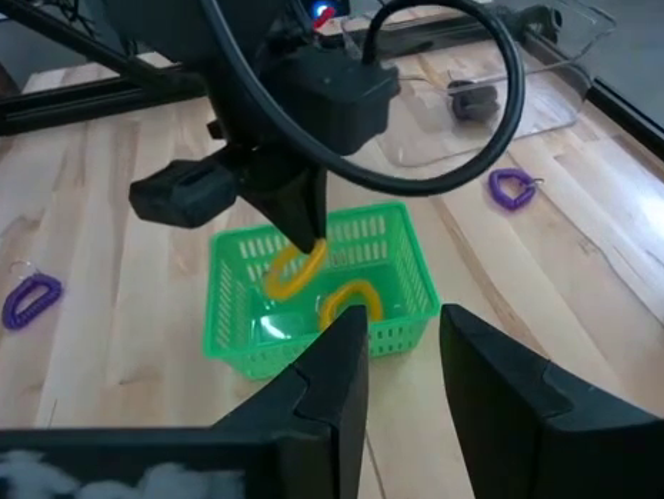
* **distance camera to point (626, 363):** 31 centimeters
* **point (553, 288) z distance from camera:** 36 centimeters
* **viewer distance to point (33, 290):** 43 centimeters
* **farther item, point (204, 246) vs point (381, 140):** Point (381, 140)
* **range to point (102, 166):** 56 centimeters
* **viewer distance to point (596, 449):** 5 centimeters
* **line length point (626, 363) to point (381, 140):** 33 centimeters
